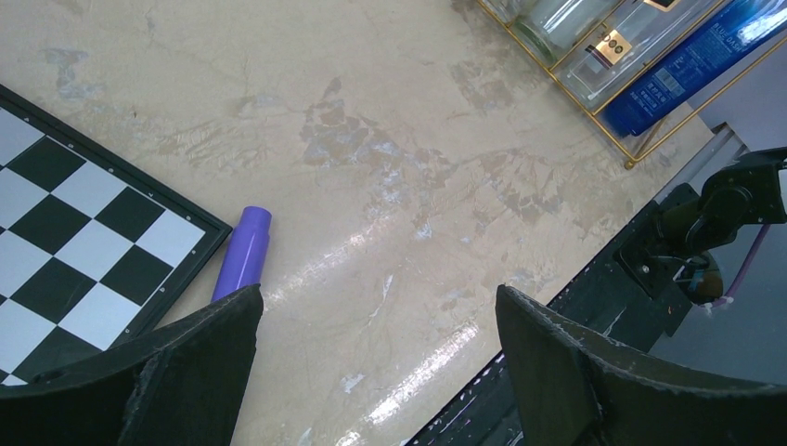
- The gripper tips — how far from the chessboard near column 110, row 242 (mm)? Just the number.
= 259
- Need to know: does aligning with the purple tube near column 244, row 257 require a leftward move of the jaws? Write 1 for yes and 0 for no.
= 1
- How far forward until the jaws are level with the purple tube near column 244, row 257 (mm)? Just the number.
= 113
